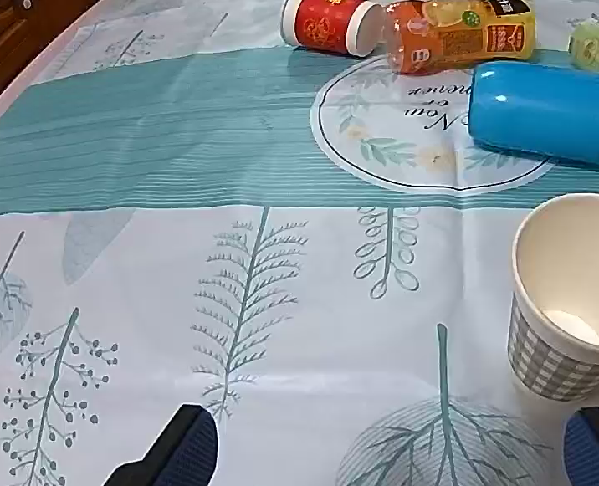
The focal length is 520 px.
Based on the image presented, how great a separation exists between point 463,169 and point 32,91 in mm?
518

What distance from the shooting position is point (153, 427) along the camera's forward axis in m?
0.25

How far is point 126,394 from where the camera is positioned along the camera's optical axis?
0.27 meters

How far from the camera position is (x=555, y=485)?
191 millimetres

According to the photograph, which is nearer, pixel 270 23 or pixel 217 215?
pixel 217 215

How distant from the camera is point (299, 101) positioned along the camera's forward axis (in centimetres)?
42.0

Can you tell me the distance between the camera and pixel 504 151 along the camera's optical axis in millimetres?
343

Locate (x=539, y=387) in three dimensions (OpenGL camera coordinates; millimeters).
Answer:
(109, -67, -212)

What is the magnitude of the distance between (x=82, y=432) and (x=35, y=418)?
38 mm

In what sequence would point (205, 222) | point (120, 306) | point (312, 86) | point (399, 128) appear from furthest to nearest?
point (312, 86) > point (399, 128) > point (205, 222) > point (120, 306)

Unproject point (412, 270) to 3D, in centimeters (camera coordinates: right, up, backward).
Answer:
(6.4, -1.5, -28.6)

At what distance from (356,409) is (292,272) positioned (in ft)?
0.31

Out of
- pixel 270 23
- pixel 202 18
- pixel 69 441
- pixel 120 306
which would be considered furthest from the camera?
pixel 202 18

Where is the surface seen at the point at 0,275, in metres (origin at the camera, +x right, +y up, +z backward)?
(-0.233, -0.021, -0.350)

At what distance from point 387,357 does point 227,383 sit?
84mm

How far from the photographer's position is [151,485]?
85 millimetres

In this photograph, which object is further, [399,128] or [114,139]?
[114,139]

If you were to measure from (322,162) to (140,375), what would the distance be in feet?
0.62

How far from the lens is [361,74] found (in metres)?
0.44

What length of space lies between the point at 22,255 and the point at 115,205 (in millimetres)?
85

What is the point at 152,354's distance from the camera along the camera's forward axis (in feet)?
0.92

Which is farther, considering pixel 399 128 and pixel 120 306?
pixel 399 128

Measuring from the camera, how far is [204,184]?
0.37 meters
